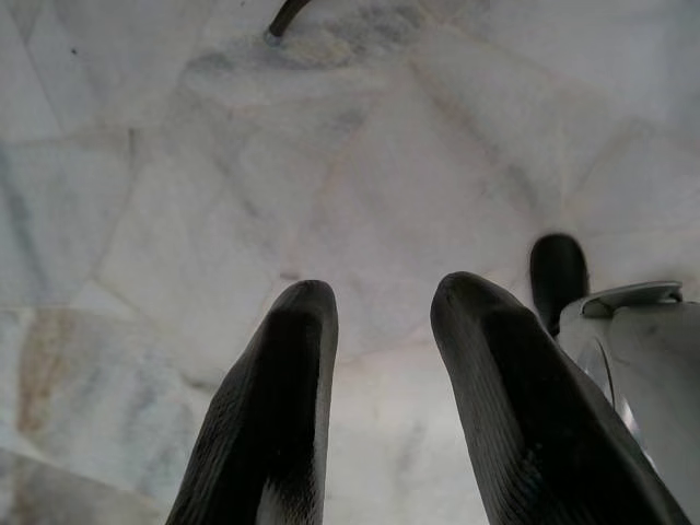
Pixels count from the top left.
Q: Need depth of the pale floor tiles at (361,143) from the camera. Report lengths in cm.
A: 66.4 cm.
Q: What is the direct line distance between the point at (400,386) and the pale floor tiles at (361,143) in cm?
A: 36.9 cm.
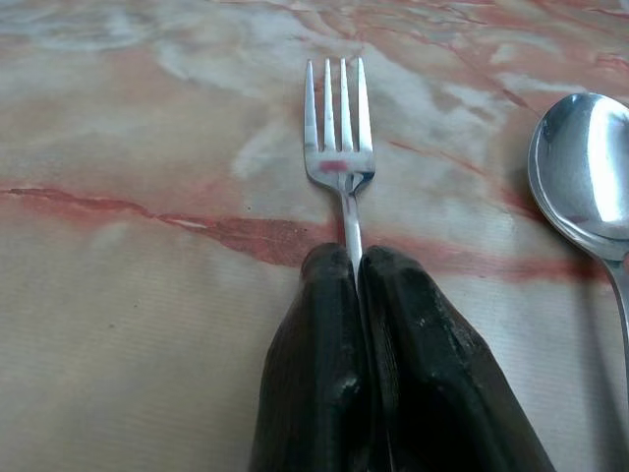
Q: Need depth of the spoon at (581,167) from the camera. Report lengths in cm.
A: 12.2 cm.
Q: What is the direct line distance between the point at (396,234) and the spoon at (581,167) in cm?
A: 6.2 cm.
